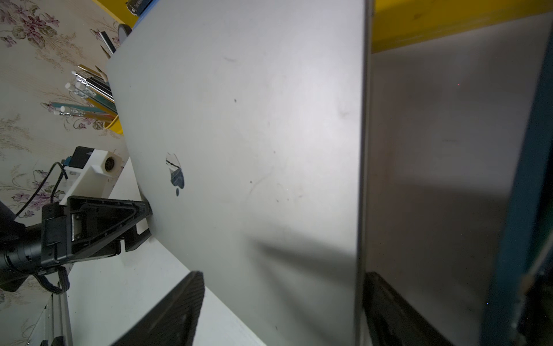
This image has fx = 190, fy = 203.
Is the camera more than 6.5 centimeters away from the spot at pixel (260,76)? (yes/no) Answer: Yes
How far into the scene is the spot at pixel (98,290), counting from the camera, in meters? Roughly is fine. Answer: ~0.37 meters
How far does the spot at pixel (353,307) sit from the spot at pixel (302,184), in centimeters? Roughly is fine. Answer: ~5 centimeters
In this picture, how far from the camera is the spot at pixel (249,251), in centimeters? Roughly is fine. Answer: ~12 centimeters
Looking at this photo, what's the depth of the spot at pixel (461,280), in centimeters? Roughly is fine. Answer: ~11 centimeters
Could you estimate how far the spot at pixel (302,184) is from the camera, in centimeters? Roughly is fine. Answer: ~8 centimeters
